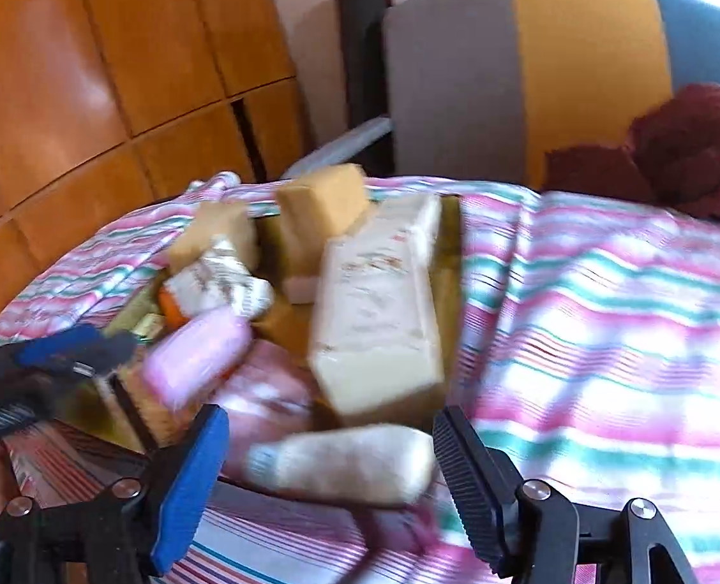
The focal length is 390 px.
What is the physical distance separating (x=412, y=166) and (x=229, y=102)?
622 mm

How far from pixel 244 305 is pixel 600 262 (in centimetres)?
27.9

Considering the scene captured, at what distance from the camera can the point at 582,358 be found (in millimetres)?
216

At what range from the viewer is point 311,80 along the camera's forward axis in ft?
4.457

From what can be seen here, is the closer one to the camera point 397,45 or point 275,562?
point 275,562

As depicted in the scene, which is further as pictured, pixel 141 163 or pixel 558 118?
pixel 141 163

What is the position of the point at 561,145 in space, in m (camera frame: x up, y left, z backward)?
(0.350, -0.484, -0.802)

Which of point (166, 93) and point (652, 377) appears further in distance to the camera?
point (166, 93)

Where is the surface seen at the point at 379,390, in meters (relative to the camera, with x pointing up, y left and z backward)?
(-0.044, -0.009, -0.172)

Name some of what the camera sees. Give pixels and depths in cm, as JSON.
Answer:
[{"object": "shiny gold tray", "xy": [449, 247], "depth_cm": 31.8}, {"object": "pink cylindrical hair roller", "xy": [196, 353], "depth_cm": 20.0}, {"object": "cream fuzzy roll", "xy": [350, 465], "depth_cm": 13.3}]

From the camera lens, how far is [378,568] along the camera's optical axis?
5.65 inches

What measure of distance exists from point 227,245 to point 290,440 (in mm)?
212

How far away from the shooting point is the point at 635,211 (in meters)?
0.350

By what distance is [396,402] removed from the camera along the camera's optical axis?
0.578ft

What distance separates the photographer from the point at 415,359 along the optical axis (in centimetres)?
16.1

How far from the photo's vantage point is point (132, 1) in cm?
71.7

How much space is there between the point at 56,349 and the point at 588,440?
316 mm

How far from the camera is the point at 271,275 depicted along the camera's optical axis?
0.388 m
